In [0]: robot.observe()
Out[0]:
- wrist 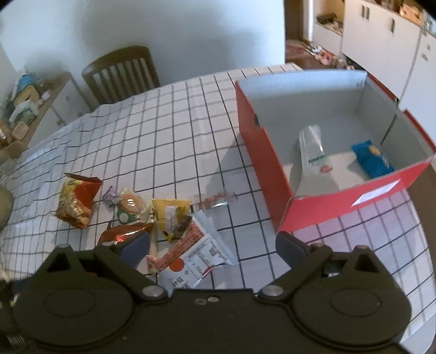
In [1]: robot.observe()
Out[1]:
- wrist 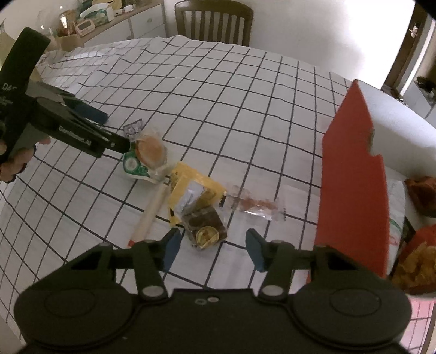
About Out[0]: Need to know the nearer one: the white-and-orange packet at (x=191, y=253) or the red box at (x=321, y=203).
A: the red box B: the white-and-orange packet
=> A
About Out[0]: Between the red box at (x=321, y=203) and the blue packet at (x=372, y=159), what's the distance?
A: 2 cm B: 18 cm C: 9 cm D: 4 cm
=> B
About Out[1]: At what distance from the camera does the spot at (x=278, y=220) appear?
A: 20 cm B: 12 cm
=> A
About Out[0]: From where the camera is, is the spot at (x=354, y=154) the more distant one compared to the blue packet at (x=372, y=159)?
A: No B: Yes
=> B
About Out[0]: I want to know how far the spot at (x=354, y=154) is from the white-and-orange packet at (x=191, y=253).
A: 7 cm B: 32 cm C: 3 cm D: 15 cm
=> B
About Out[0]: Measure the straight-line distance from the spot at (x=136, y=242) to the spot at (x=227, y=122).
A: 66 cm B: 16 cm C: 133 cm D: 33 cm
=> D
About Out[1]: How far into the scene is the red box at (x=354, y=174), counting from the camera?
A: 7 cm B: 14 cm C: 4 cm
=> B
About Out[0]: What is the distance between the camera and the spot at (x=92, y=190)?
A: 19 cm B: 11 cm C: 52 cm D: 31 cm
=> D
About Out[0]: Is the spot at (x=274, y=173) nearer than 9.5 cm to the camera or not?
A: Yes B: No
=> B
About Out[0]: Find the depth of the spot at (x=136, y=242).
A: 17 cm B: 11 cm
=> B
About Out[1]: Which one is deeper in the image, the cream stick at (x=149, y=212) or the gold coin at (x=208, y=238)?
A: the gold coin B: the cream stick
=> B
